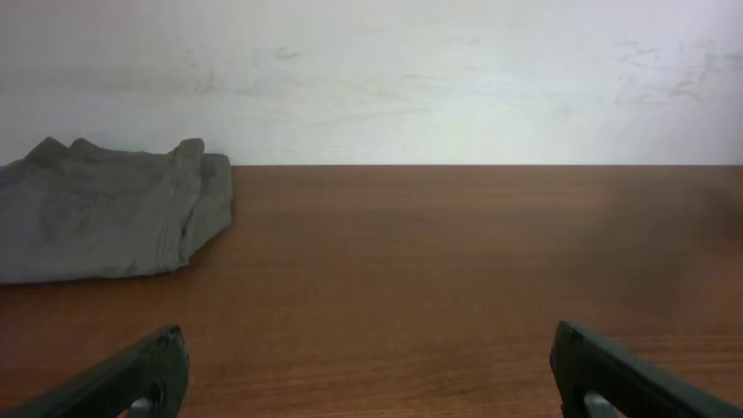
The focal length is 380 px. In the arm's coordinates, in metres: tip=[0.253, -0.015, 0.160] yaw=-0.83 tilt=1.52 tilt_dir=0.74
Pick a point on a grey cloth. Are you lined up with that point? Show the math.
Grey cloth: pixel (112, 214)
Going straight down, the gripper lands: below the image
Error right in the image ~ -0.283 m
Error up in the image ~ 0.293 m
Image right, in the arm's axes = (cos(yaw), sin(yaw)) = (cos(-0.83), sin(-0.83)) = (0.675, -0.738)
Image up, in the arm's axes = (-sin(yaw), cos(yaw)) = (0.738, 0.675)
Move = error right * image right + error up * image up = -0.283 * (0.675, -0.738) + 0.293 * (0.738, 0.675) = (0.025, 0.407) m
Goal = tip + move = (0.253, -0.015) + (0.025, 0.407) = (0.278, 0.392) m
Length of the move = sqrt(0.025**2 + 0.407**2) = 0.408 m
Lined up (within 0.02 m)? 0.408 >= 0.02, so no
